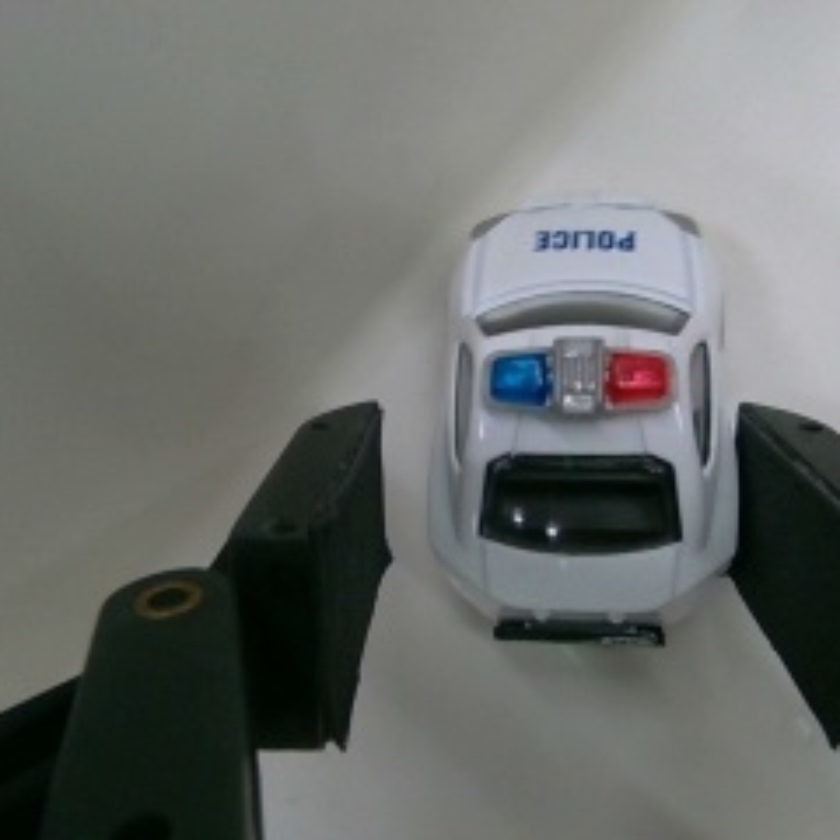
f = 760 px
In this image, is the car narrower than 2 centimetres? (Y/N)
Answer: N
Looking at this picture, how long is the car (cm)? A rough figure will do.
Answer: 6 centimetres
